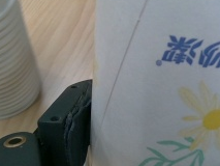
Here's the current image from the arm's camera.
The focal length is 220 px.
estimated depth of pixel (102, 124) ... 7.1 centimetres
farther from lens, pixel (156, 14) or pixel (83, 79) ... Pixel (83, 79)
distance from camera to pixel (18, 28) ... 16.2 centimetres
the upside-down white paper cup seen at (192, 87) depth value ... 5.5 centimetres
